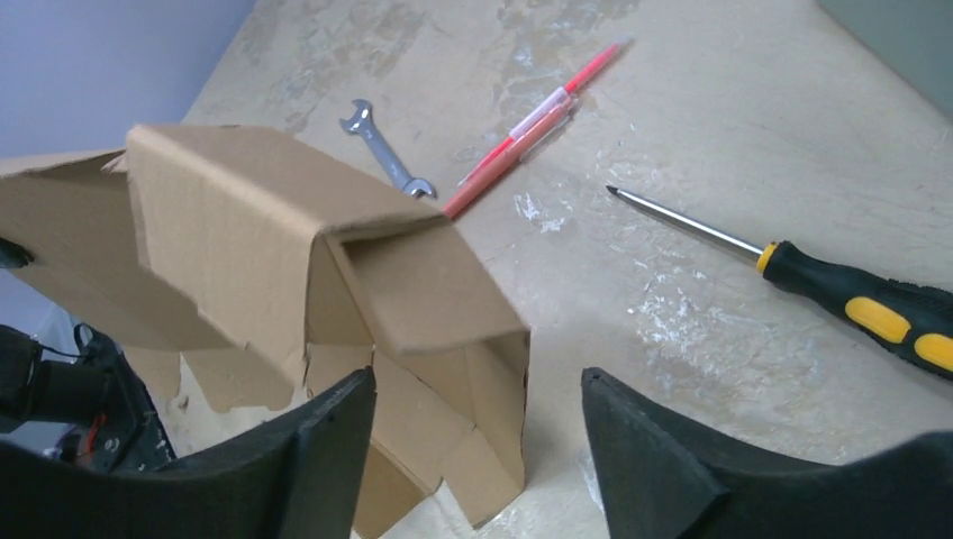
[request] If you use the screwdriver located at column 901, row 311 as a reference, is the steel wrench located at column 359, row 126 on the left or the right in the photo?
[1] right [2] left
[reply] 2
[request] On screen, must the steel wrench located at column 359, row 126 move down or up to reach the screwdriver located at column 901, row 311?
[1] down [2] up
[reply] 1
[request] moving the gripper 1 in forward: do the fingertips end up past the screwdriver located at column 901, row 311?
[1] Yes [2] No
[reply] 2
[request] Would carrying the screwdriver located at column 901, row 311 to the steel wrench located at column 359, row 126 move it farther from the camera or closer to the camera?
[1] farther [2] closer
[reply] 1
